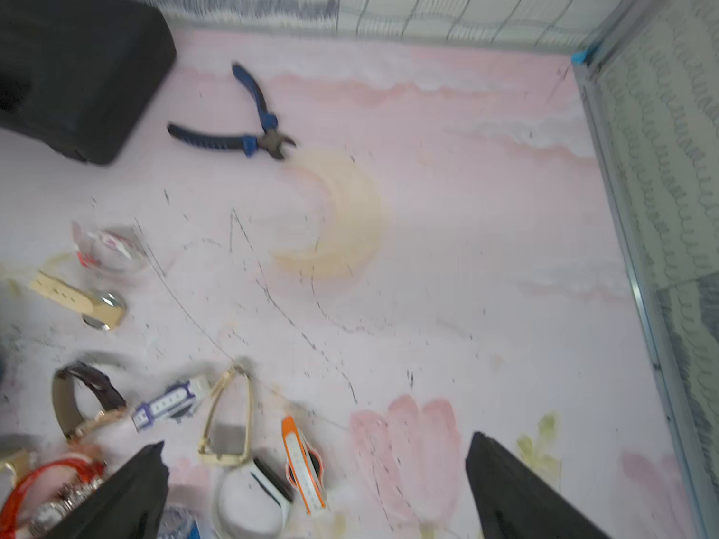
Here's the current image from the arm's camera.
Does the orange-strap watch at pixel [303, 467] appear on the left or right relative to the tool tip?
left
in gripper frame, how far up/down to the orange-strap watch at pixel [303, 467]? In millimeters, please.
down: 153
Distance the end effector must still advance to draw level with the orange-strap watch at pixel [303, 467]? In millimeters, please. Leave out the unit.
102
